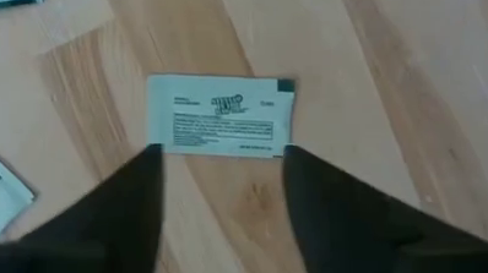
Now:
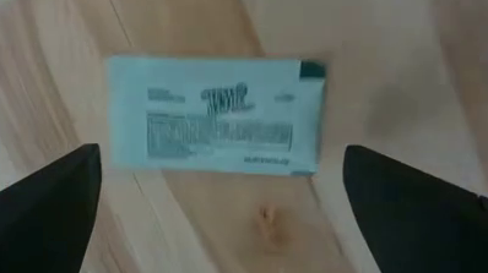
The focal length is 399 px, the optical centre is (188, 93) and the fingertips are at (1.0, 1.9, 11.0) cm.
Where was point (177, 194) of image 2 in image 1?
[193, 171]
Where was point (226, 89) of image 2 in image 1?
[228, 98]
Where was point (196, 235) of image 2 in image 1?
[206, 202]
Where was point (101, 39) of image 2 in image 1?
[143, 63]
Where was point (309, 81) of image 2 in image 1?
[284, 93]
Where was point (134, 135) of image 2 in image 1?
[164, 129]
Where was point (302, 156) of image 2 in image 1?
[279, 144]
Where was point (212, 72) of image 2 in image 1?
[218, 86]
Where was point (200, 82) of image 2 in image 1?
[210, 93]
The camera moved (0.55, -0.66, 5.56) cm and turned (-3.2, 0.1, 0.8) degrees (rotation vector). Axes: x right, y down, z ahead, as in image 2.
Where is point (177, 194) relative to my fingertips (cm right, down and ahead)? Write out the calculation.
Same point in image 1: (193, 171)
Lens distortion: small
Without the rotation = (193, 171) rotated by (3.2, -0.1, -0.8) degrees = (193, 148)
Disparity in y = 148 - 194 = -46 px
Pixels from centre = 148 - 93 = 55 px
Depth = (focal length * move down - pixels from centre * move ahead) / disparity = (399 * (-0.66) - 55 * 5.56) / (-46) = (-263.34 - 305.8) / (-46) = -569.14 / (-46) = 12.4 cm
Right of the camera = (x - centre x) * depth / focal length = (177 - 188) * 12.4 / 399 = -0.3 cm
Down from the camera = (y - centre y) * depth / focal length = (194 - 93) * 12.4 / 399 = 3.1 cm
From the fingertips = (right, down, depth) - fingertips = (-0.3, 3.1, 12.4) - (1.0, 1.9, 11.0) = (-1.3, 1.2, 1.4) cm
Would the fingertips close on that exact spot? maybe
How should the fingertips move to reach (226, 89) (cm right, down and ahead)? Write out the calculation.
Same point in image 1: (228, 98)
Lens distortion: small
Without the rotation = (228, 98) rotated by (3.2, -0.1, -0.8) degrees = (227, 75)
Disparity in y = 75 - 89 = -14 px
Pixels from centre = 75 - 93 = -18 px
Depth = (focal length * move down - pixels from centre * move ahead) / disparity = (399 * (-0.66) - (-18) * 5.56) / (-14) = (-263.34 - (-100.08)) / (-14) = -163.26 / (-14) = 11.7 cm
Right of the camera = (x - centre x) * depth / focal length = (226 - 188) * 11.7 / 399 = 1.1 cm
Down from the camera = (y - centre y) * depth / focal length = (89 - 93) * 11.7 / 399 = -0.1 cm
From the fingertips = (right, down, depth) - fingertips = (1.1, -0.1, 11.7) - (1.0, 1.9, 11.0) = (0.1, -2.0, 0.7) cm
Would the fingertips close on that exact spot? maybe
